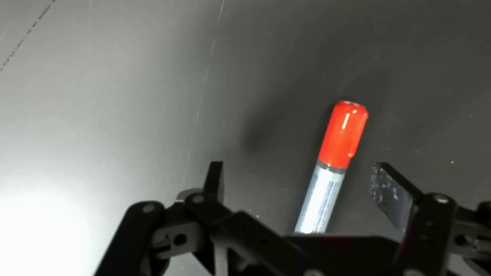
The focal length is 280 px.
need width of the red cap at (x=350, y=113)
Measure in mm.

19 millimeters

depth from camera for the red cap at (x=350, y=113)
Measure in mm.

154 millimeters

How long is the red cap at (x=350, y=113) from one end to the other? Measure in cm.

3.8 centimeters

